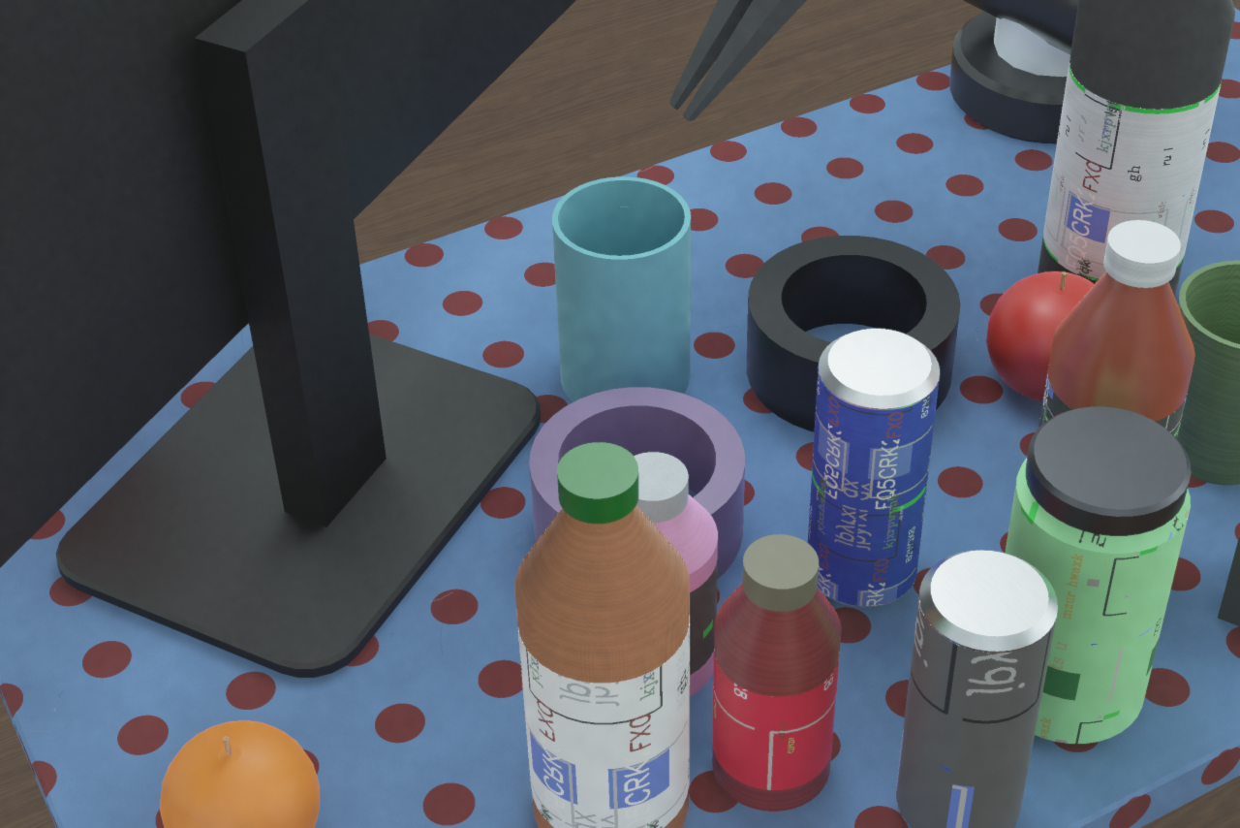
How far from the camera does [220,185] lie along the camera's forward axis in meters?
0.85

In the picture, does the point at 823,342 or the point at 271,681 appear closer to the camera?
the point at 271,681

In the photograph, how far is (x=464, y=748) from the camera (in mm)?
881

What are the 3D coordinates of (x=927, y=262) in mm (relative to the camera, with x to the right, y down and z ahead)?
(165, -81, 1058)

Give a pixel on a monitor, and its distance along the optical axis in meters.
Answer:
(203, 238), 0.851 meters

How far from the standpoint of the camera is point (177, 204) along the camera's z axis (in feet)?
2.71

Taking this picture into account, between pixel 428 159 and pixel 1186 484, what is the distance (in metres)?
1.87

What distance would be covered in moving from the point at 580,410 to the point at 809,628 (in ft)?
0.74

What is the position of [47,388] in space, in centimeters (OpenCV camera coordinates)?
(-22.7, -1.0, 78.5)

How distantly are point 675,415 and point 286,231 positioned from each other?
0.22 meters

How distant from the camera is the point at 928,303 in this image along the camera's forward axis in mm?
1032

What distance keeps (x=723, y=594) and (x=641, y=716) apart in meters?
0.18

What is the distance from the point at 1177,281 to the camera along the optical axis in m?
1.08

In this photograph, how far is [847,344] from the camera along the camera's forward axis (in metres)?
0.88

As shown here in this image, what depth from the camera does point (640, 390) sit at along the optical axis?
3.234 feet

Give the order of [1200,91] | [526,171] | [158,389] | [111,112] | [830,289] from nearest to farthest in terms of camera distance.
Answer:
1. [111,112]
2. [158,389]
3. [1200,91]
4. [830,289]
5. [526,171]

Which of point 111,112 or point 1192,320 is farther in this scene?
point 1192,320

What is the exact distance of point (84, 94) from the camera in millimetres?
752
